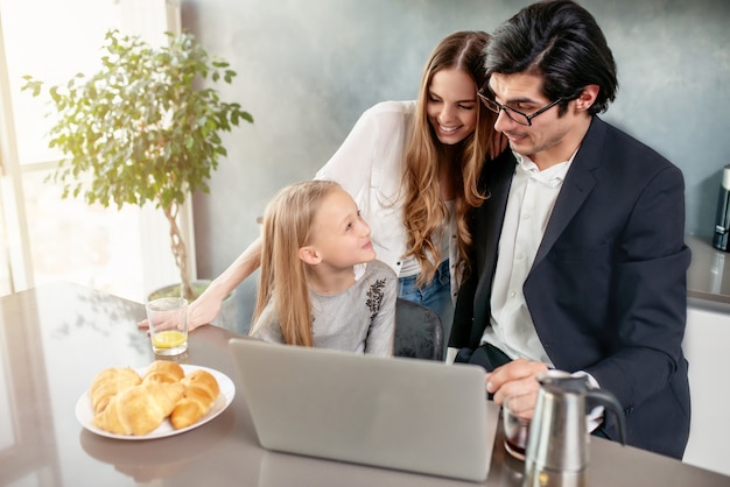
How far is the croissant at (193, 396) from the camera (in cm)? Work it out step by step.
Edge pixels: (199, 369), (181, 429)
Real size ≈ 10.1 cm
Size in the image = √((199 - 181)² + (429 - 369)²) = 63 px
Focal length ≈ 660 px
Distance = focal length · real size / size in the image = 660 · 10.1 / 63 = 105.8 cm
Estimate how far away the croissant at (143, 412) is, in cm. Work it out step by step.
Edge pixels: (93, 421), (183, 391)
Real size ≈ 14.7 cm
Size in the image = √((183 - 93)² + (421 - 391)²) = 95 px
Distance = focal length · real size / size in the image = 660 · 14.7 / 95 = 102.1 cm
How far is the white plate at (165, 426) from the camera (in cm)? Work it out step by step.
Edge pixels: (81, 425), (234, 383)
Real size ≈ 26.1 cm
Size in the image = √((234 - 81)² + (425 - 383)²) = 159 px
Distance = focal length · real size / size in the image = 660 · 26.1 / 159 = 108.3 cm
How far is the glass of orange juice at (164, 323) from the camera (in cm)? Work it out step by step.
Edge pixels: (166, 297), (166, 356)
Real size ≈ 11.9 cm
Size in the image = 356 - 297 = 59 px
Distance = focal length · real size / size in the image = 660 · 11.9 / 59 = 133.1 cm
